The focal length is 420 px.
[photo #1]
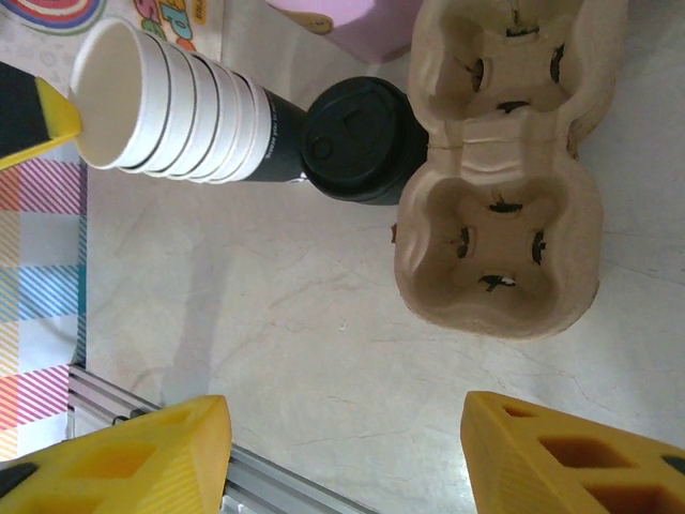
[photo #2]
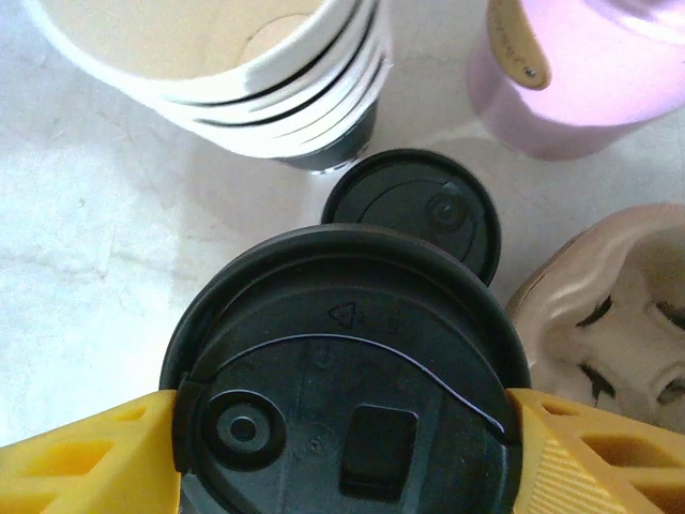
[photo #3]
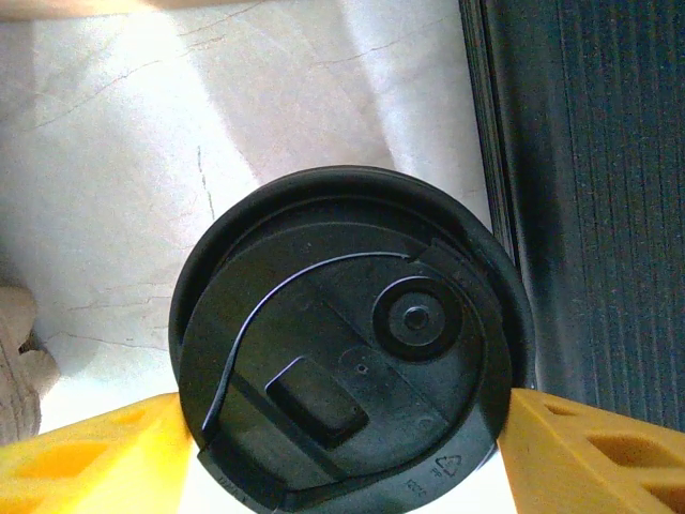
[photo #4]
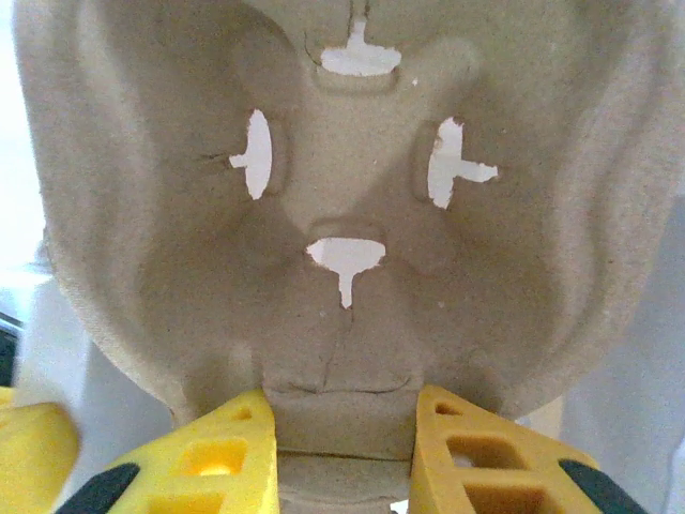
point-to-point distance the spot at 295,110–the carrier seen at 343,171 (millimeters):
21
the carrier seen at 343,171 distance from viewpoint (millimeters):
119
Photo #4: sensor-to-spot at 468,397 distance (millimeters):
89
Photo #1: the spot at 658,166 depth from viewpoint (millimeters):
254
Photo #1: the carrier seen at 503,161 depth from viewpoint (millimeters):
226
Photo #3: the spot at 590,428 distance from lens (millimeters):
71
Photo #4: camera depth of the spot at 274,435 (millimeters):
71
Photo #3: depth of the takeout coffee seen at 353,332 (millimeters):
83
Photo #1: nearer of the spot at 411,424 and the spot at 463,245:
spot at 463,245
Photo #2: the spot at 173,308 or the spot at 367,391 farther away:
spot at 173,308
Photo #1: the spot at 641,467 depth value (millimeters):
60
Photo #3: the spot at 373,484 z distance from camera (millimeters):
88
